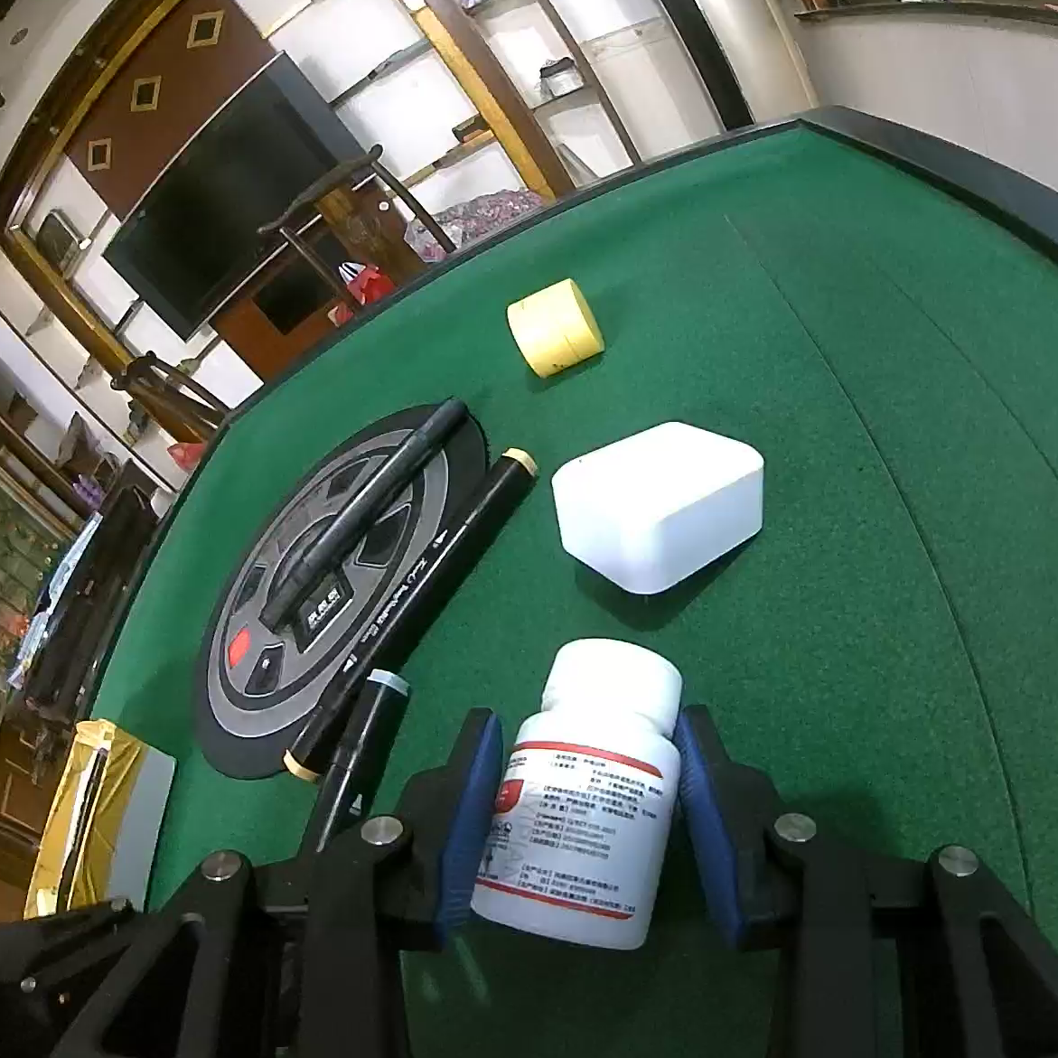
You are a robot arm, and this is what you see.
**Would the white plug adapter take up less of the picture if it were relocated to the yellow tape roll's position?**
yes

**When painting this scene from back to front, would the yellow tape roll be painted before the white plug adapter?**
yes

